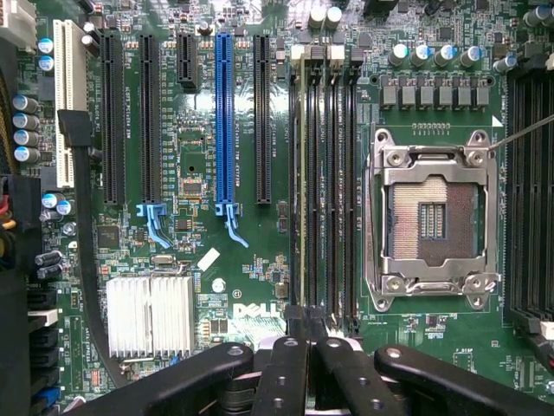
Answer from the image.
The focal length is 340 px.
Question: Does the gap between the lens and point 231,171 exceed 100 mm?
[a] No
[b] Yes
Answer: [b]

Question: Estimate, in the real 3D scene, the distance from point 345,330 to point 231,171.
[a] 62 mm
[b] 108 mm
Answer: [b]

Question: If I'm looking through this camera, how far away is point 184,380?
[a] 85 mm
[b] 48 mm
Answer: [a]

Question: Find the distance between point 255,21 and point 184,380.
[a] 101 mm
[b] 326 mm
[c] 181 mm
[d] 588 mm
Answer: [c]

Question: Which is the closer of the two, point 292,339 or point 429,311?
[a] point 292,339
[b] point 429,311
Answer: [a]

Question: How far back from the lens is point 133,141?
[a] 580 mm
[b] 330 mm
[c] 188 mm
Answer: [c]

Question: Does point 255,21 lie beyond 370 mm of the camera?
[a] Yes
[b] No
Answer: [b]

